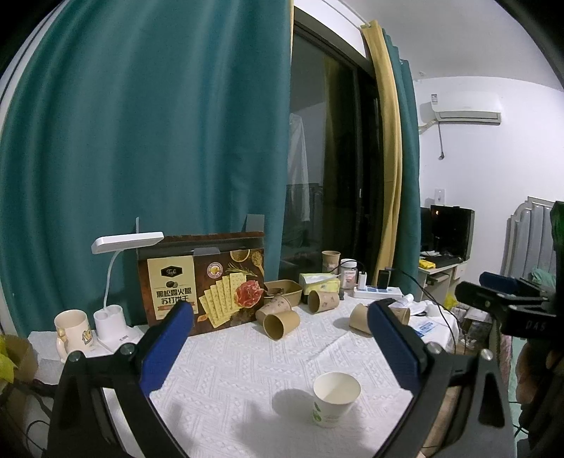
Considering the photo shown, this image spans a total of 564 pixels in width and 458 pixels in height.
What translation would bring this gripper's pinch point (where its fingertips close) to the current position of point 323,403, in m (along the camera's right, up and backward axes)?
(0.060, -0.188, -0.098)

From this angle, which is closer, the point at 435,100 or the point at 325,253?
the point at 325,253

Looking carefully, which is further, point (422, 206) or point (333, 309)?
point (422, 206)

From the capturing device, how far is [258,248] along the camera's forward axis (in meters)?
0.576

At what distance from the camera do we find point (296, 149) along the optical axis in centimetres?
142.5

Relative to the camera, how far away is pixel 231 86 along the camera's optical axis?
54.4 cm

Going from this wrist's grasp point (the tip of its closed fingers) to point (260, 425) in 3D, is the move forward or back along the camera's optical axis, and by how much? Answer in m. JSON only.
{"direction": "forward", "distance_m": 0.117}

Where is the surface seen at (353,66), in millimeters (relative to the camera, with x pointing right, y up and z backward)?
(522, 1239, -1109)

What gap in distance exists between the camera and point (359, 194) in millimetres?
1264

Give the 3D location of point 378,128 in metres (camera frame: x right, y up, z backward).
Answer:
(0.654, 0.740, -1.198)

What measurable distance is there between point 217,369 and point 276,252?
431 millimetres

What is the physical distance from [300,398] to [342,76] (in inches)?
69.13

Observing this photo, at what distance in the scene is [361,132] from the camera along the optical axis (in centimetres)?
121.0

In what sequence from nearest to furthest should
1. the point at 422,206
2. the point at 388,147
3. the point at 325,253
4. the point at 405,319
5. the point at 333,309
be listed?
the point at 405,319
the point at 333,309
the point at 325,253
the point at 388,147
the point at 422,206

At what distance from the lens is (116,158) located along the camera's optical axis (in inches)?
15.54

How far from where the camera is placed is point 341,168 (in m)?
1.353

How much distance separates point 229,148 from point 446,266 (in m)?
1.527

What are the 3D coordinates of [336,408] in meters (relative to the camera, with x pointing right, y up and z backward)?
(0.077, -0.229, -0.221)

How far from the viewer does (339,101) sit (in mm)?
1272

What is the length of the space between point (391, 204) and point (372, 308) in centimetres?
115.6

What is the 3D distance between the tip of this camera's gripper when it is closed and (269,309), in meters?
0.456

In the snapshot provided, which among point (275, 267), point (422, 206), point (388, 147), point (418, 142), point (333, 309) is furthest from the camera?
point (422, 206)

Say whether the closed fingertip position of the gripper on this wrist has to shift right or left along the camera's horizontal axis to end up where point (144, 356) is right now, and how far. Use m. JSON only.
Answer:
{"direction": "left", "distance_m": 0.050}

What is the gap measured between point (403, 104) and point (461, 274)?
1451 mm

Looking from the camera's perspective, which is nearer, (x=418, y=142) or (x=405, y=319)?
(x=405, y=319)

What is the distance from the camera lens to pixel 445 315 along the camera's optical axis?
0.539m

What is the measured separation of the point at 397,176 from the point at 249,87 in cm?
92.6
